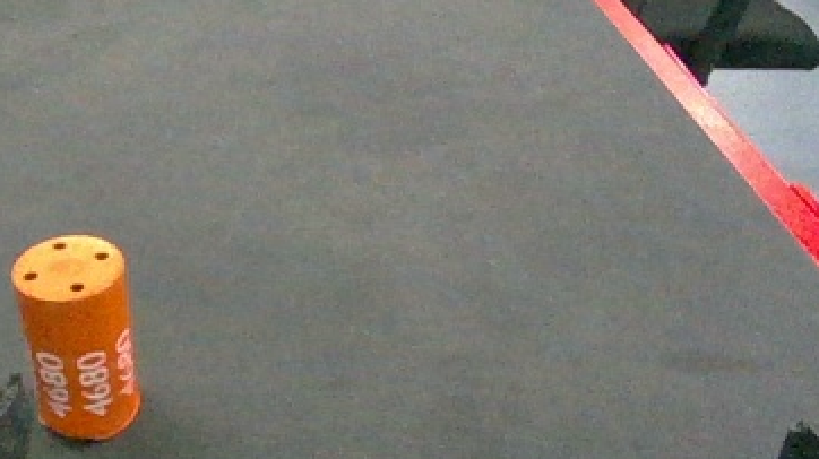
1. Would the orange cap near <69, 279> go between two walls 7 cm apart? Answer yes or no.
Yes
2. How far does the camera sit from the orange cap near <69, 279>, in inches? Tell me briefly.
In this image, the depth of the orange cap near <69, 279> is roughly 14.1 in.
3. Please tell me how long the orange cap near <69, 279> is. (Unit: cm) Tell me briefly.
The estimate for the length of the orange cap near <69, 279> is 8.8 cm.
